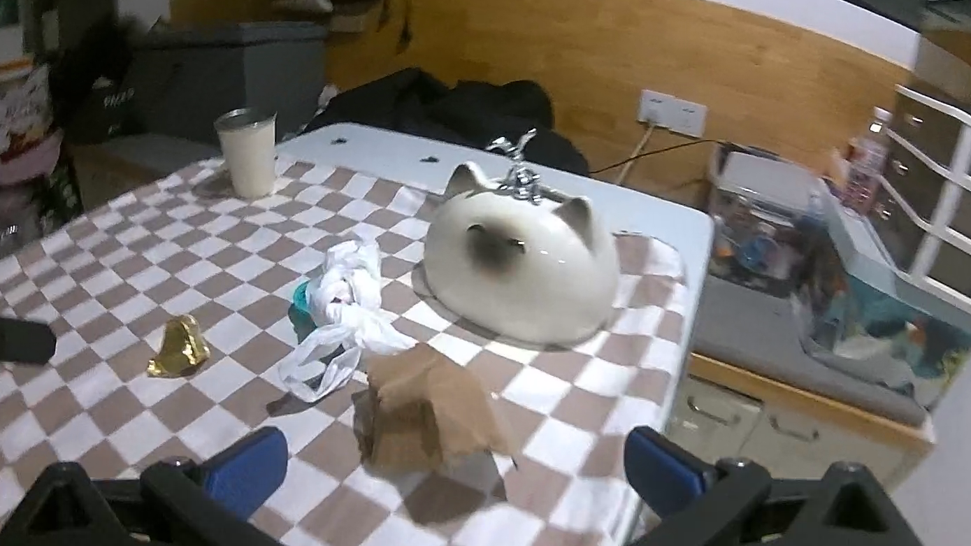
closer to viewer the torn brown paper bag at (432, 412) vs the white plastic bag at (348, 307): torn brown paper bag
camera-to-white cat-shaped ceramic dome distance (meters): 0.392
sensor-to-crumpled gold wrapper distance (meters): 0.360
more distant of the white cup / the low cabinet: low cabinet
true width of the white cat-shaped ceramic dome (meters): 0.110
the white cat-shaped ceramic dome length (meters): 0.169
